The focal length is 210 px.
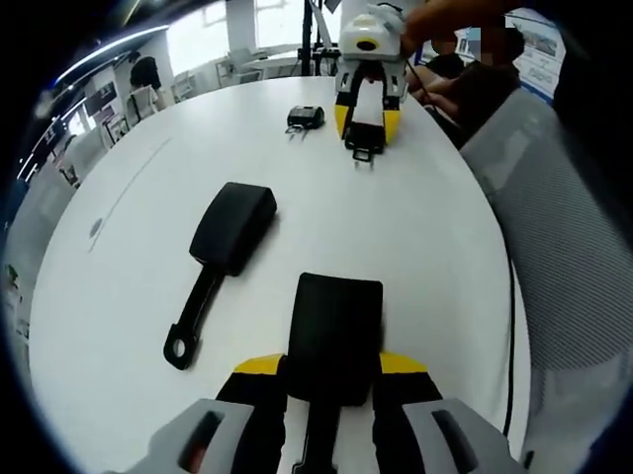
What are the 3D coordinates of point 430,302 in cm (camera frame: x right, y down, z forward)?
(8.1, 3.9, 14.3)

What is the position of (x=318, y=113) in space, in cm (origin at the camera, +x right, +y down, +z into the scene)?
(-1.0, -20.9, 26.4)

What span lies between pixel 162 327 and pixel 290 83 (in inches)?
25.73

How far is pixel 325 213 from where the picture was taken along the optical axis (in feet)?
0.606

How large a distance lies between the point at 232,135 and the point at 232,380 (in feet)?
1.096

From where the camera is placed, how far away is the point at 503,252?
16.7 cm

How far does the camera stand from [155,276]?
0.149 meters

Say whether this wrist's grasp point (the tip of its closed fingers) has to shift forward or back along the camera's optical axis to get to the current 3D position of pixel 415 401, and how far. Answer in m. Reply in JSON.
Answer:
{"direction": "back", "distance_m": 0.059}

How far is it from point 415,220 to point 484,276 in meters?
0.087

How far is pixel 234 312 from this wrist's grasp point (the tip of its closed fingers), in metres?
0.074

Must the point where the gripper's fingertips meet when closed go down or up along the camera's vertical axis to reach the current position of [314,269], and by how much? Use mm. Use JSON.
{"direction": "up", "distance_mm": 46}

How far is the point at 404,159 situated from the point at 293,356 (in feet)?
0.822

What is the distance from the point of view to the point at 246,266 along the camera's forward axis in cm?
15.7

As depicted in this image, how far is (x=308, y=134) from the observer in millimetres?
263

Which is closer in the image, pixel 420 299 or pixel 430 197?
pixel 420 299

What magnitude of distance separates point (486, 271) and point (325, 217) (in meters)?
0.162

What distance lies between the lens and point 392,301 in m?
0.144

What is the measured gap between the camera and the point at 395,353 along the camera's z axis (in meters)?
0.125

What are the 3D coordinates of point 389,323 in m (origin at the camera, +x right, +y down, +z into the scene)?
(0.045, 0.050, 0.136)

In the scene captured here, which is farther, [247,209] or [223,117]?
[223,117]

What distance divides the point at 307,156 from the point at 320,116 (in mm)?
101

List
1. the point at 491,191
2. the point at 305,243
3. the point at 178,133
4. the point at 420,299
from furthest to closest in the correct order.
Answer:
the point at 178,133 → the point at 491,191 → the point at 305,243 → the point at 420,299

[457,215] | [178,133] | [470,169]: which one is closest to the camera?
[457,215]

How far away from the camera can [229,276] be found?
0.499ft

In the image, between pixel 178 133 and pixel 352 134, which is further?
pixel 178 133

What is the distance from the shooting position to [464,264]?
0.159 meters

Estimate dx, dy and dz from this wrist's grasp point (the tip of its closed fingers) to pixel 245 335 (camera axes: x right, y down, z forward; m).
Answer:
(-0.059, -0.001, 0.014)
